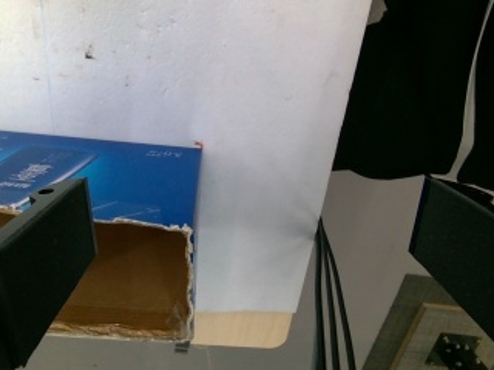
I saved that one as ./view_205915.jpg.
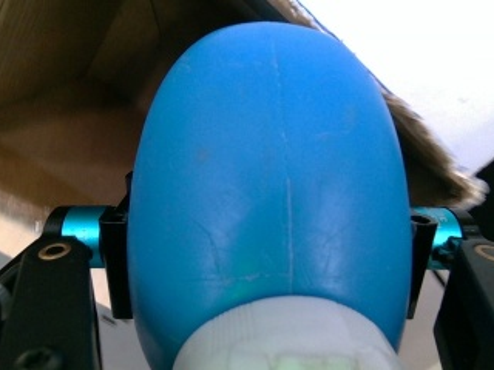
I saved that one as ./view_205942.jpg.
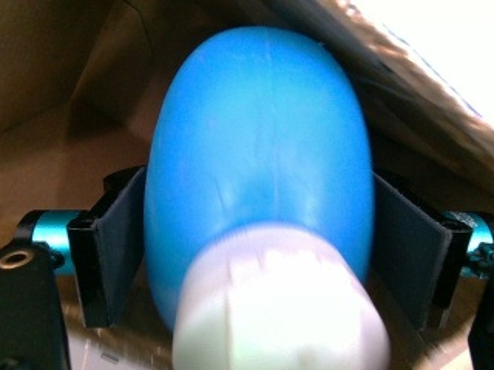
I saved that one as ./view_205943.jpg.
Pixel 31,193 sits 11.6 cm from the camera.
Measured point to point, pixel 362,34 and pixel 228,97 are 2.9 cm apart.
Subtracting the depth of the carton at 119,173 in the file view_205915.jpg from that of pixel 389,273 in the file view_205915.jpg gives 97.2 cm.
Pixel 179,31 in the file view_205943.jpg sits 20.7 cm from the camera.
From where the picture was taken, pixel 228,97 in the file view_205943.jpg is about 7.3 cm away.
